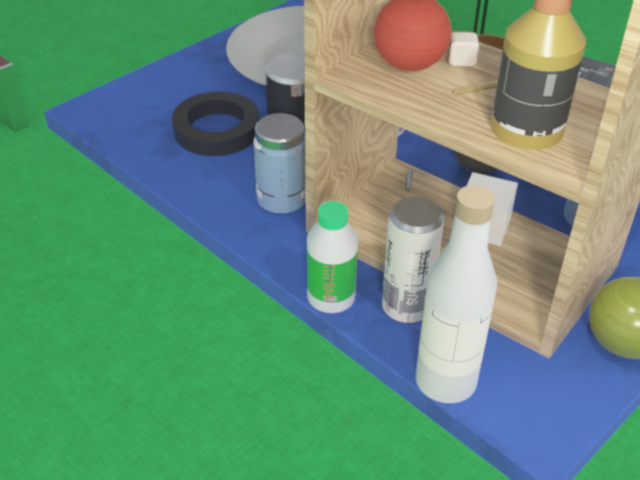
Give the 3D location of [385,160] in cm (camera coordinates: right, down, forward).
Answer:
(8.1, -9.9, 107.7)

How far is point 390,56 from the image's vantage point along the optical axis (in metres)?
0.85

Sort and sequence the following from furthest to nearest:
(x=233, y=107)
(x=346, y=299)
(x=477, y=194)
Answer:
(x=233, y=107) → (x=346, y=299) → (x=477, y=194)

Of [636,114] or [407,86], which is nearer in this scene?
[636,114]

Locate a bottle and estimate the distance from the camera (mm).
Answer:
(332, 259), 865 mm

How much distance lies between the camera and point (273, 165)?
3.217 feet

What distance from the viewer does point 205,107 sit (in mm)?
1176

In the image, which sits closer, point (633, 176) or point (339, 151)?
point (633, 176)

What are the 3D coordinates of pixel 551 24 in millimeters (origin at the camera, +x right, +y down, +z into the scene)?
(191, -178, 716)

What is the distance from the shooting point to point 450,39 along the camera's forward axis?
2.893ft

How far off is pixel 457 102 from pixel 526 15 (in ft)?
0.42

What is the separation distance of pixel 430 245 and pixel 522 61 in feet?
0.65

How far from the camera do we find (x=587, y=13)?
10.908 feet

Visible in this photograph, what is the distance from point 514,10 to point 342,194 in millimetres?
2565

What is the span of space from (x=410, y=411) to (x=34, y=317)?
95.2 cm

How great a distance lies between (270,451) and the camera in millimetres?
1868

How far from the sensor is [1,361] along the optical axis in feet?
6.71

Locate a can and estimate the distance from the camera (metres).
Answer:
(410, 256), 0.838 metres

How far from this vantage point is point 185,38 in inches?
124.64
